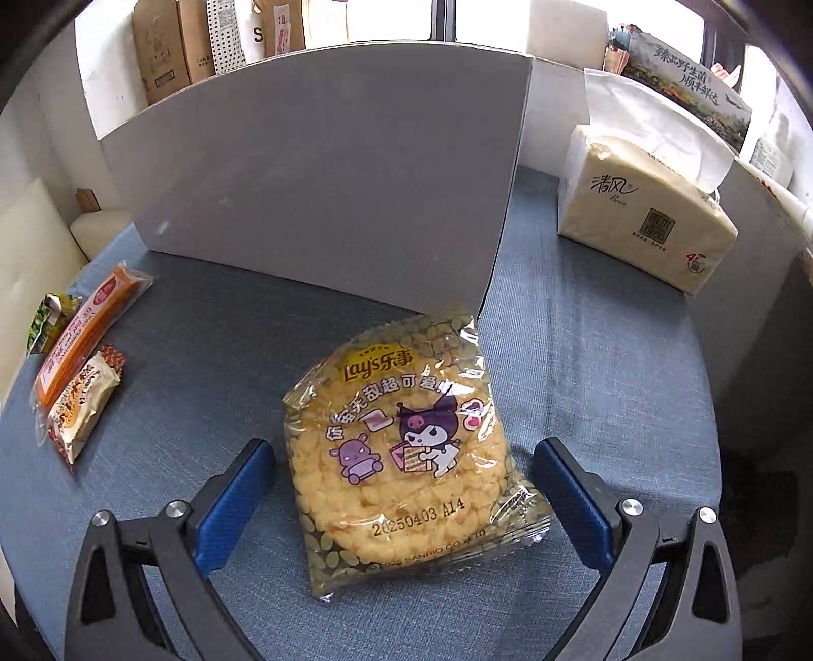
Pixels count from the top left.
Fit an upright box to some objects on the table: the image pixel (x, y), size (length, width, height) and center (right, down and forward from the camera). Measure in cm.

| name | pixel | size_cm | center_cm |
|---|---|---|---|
| packaged round cracker | [400, 458] | [9.3, 8.1, 2.1] | [-0.1, 4.1, 10.4] |

